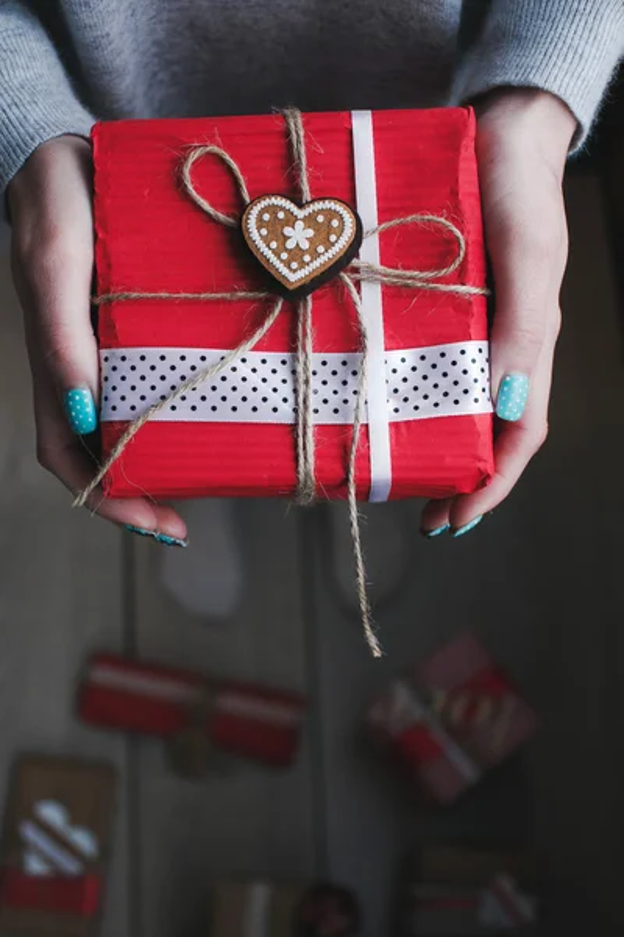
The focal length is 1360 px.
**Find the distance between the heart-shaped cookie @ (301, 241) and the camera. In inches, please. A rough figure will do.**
28 in

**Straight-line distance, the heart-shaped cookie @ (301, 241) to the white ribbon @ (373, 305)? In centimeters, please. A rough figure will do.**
5 cm

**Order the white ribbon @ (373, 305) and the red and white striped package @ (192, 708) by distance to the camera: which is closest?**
the white ribbon

